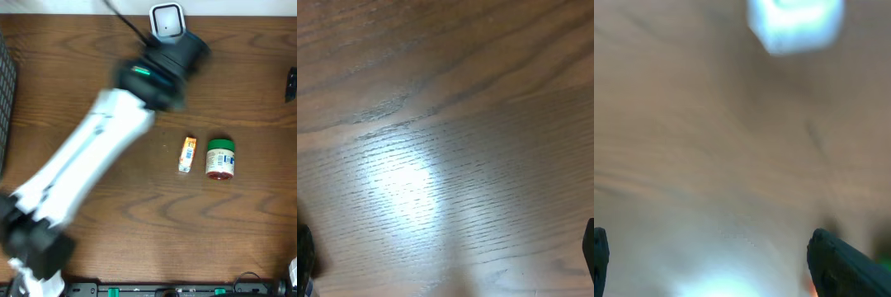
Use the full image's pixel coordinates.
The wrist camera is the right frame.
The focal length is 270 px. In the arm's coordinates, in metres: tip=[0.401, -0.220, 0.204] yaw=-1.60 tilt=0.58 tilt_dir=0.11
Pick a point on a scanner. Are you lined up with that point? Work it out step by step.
Scanner: at (795, 23)
Spot straight below the gripper: (721, 200)
Offset right in the picture: about 0.092 m
Offset up in the picture: about 0.217 m
Picture right, in the arm's axes = (cos(yaw), sin(yaw)) = (cos(-1.60), sin(-1.60)) = (-0.029, -1.000)
Picture up, in the arm's axes = (-sin(yaw), cos(yaw)) = (1.000, -0.029)
Move = offset right * picture right + offset up * picture up = 0.092 * (-0.029, -1.000) + 0.217 * (1.000, -0.029) = (0.214, -0.098) m
New position = tip + move = (0.401, -0.220) + (0.214, -0.098) = (0.615, -0.318) m
Length of the move = sqrt(0.214^2 + (-0.098)^2) = 0.235 m
Lined up (within 0.02 m)? 0.235 >= 0.02, so no
